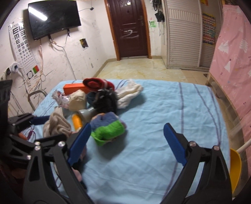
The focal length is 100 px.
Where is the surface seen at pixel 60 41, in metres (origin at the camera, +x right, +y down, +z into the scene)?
(-0.909, -0.778, 0.894)

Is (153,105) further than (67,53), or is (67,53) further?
(67,53)

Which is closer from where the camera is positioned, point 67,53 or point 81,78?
point 67,53

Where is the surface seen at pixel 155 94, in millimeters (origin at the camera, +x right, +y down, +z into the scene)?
(65, -9, 216)

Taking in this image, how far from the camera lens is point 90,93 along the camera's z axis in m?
0.204

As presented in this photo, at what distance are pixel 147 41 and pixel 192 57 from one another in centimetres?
111.4

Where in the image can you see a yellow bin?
(235, 163)

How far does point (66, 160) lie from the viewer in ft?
0.163

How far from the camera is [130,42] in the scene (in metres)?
2.118

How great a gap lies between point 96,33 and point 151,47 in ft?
4.514

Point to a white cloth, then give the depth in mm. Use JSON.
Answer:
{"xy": [129, 93], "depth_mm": 209}

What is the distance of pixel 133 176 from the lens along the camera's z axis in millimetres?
105

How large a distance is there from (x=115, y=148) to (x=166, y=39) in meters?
1.890

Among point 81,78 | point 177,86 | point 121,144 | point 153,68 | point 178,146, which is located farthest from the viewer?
point 153,68

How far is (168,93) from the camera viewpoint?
21.0cm

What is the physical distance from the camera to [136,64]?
83.08 inches

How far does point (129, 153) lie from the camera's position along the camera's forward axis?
0.439ft

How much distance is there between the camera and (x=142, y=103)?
0.676 feet

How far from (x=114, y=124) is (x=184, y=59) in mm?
2020

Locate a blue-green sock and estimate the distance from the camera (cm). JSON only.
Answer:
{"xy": [107, 127], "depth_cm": 13.8}
